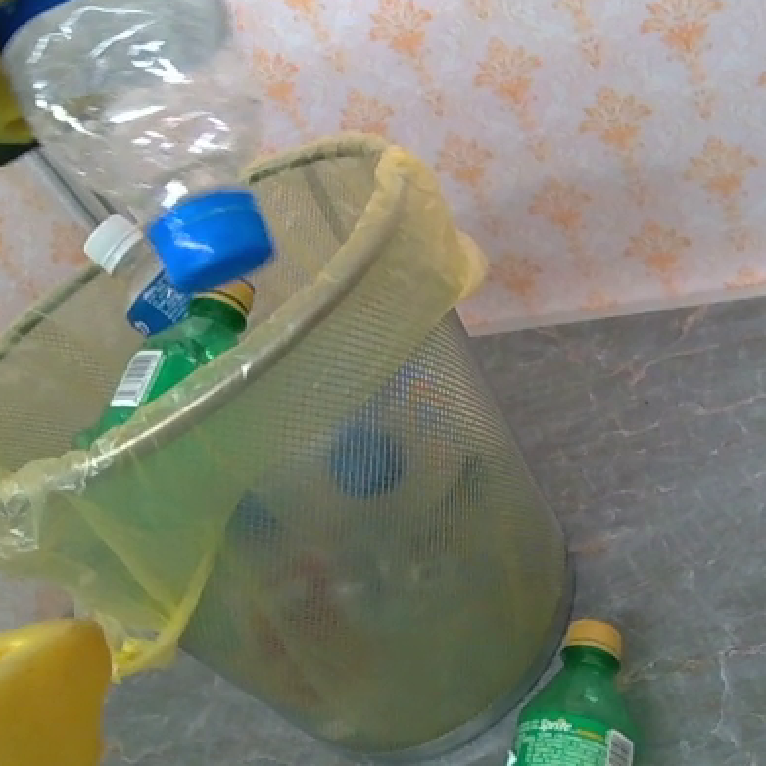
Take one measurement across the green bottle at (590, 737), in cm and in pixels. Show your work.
Real span ≈ 5.5 cm
Opposite edges: (518, 731), (633, 741)
Apparent span = sqrt((633 - 518)^2 + (741 - 731)^2) = 115 px
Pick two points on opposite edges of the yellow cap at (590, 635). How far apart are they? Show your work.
Real span ≈ 3.0 cm
Opposite edges: (567, 630), (622, 643)
Apparent span = sqrt((622 - 567)^2 + (643 - 630)^2) = 57 px
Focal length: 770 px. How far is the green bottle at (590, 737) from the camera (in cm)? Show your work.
Distance from the camera = focal length * real span / apparent span = 770 * 5.5 / 115 = 36.8 cm
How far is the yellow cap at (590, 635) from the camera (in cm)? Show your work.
Distance from the camera = focal length * real span / apparent span = 770 * 3.0 / 57 = 40.5 cm
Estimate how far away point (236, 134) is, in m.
0.206
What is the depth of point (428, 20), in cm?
60.4
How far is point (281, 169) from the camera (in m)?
0.458
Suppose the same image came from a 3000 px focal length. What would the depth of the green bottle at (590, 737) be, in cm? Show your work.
Distance from the camera = focal length * real span / apparent span = 3000 * 5.5 / 115 = 143.5 cm
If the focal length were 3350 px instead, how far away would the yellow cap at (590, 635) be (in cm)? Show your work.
Distance from the camera = focal length * real span / apparent span = 3350 * 3.0 / 57 = 176.3 cm
